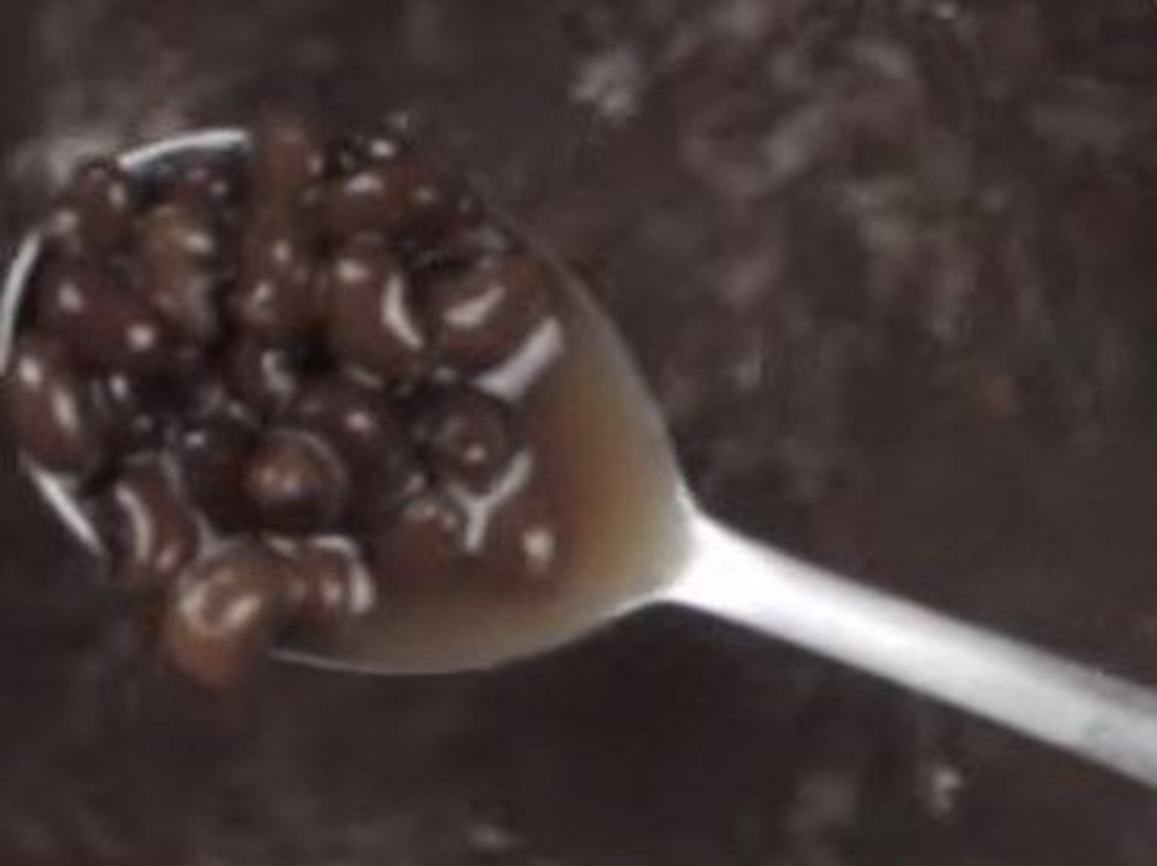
> Along the viewing direction, how far away is the pile of black beans, in inches? No need to be exact.
approx. 21 in
> What does the pile of black beans measure across, in inches? No need to be exact.
approx. 2 in
